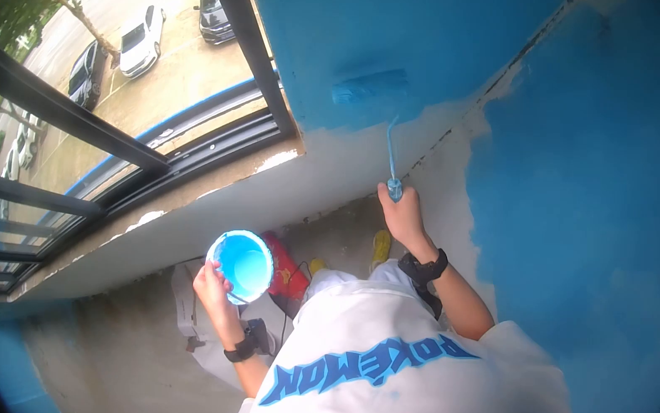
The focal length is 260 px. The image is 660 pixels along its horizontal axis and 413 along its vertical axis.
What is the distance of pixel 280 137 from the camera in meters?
0.565

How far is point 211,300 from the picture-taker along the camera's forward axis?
401 mm

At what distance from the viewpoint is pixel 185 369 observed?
147.8 cm

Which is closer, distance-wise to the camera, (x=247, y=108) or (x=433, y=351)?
(x=433, y=351)

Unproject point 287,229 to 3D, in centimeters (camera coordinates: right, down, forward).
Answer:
(-27.8, 15.6, 168.3)

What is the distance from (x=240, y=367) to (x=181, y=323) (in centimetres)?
163.6

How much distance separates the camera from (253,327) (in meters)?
0.448

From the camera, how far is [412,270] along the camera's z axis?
47.1cm

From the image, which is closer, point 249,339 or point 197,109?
point 249,339

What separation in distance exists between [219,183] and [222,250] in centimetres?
18.2

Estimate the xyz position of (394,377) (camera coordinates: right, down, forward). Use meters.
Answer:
(0.069, 0.189, 0.230)

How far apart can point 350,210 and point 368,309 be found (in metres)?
1.252

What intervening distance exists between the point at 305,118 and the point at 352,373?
38.0 centimetres

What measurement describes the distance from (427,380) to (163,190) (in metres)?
0.680

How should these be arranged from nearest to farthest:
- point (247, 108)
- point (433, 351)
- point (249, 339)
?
point (433, 351) → point (249, 339) → point (247, 108)

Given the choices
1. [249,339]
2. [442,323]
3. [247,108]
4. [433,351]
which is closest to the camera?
[433,351]

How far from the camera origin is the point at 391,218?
44.0 cm

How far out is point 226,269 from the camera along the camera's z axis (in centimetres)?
66.5

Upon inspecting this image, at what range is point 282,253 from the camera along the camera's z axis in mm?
1625

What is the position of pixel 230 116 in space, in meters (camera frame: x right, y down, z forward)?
(-0.260, -0.231, 0.602)

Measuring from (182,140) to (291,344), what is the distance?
1.908 ft

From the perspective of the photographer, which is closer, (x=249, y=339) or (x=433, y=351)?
(x=433, y=351)

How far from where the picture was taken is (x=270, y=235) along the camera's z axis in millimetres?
1678
